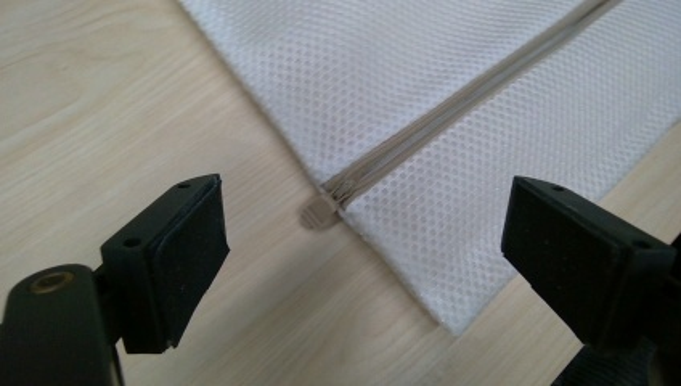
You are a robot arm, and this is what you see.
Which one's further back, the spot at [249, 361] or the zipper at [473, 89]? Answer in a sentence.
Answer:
Checking the spot at [249, 361] against the zipper at [473, 89], the farther from the camera turns out to be the zipper at [473, 89].
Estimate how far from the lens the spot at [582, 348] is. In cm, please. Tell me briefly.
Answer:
The spot at [582, 348] sits 16.8 cm from the camera.
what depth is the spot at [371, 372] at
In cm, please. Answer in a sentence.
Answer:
The distance between the lens and the spot at [371, 372] is 14.8 cm.
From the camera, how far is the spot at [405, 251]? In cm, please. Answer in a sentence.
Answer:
Relative to the camera, the spot at [405, 251] sits at a depth of 16.0 cm.
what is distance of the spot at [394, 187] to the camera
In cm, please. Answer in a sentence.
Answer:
Seen from the camera, the spot at [394, 187] lies at a depth of 16.5 cm.
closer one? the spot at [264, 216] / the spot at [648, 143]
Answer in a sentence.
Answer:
For the spot at [264, 216] versus the spot at [648, 143], closer to the camera is the spot at [264, 216].
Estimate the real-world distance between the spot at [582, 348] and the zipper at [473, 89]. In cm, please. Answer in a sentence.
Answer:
The distance separating the spot at [582, 348] and the zipper at [473, 89] is roughly 13.9 cm.
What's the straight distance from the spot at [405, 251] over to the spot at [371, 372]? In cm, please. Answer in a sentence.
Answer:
The vector from the spot at [405, 251] to the spot at [371, 372] has a length of 5.3 cm.
